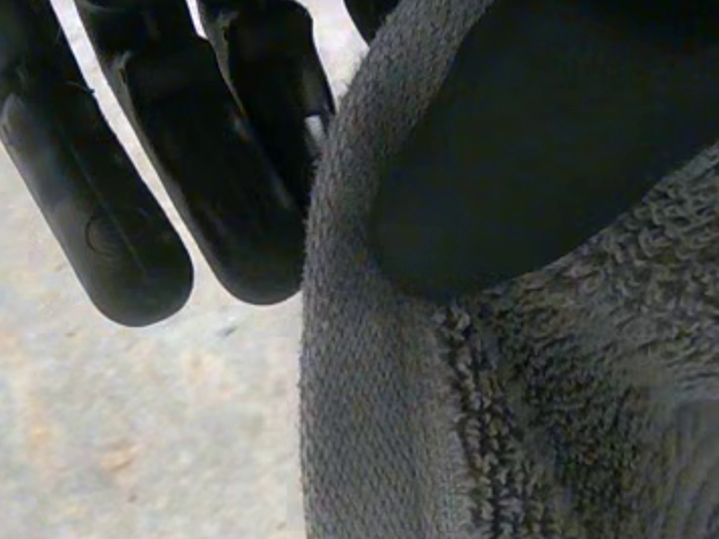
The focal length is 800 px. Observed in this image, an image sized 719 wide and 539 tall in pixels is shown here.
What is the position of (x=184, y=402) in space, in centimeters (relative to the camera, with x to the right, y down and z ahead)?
(-14.6, 11.2, 65.6)

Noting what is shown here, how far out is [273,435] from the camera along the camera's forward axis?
66.2cm

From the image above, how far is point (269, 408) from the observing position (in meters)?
0.67

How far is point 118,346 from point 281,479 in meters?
0.18

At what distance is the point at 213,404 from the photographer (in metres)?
0.66

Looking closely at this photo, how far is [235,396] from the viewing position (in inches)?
26.17

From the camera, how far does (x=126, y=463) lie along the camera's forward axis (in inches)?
24.99

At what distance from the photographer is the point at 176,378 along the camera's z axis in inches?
26.00

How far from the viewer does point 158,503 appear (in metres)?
0.63

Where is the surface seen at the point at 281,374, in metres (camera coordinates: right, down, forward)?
(-0.067, 0.091, 0.678)

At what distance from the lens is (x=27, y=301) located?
2.155 feet

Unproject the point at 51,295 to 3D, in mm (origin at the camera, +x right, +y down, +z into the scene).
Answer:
(-258, 22, 661)

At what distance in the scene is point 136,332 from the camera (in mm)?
665
